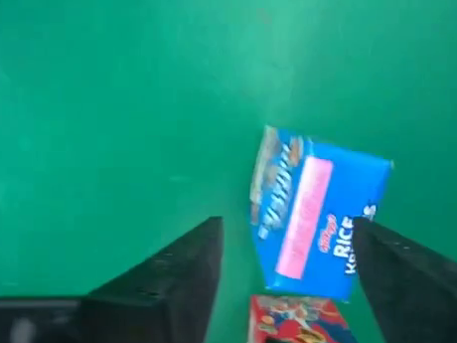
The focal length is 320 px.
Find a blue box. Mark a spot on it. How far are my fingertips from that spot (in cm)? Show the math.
Where the fingertips would meet: pixel (289, 230), depth: about 11.0 cm
Blue box: pixel (321, 211), depth: about 14.1 cm
Forward = object depth - fingertip depth = 14.1 - 11.0 = 3.1 cm
Right of the fingertips: about 1.7 cm
Down from the fingertips: about -0.3 cm
Distance = sqrt(forward^2 + right^2 + down^2) = sqrt(3.1^2 + 1.7^2 + (-0.3)^2) = 3.5 cm
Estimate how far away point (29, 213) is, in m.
0.24
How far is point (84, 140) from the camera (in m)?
0.24
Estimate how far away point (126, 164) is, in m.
0.24
